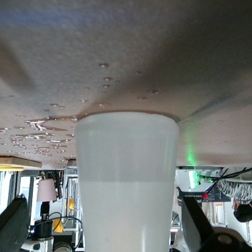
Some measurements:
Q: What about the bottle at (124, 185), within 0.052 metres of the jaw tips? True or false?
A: true
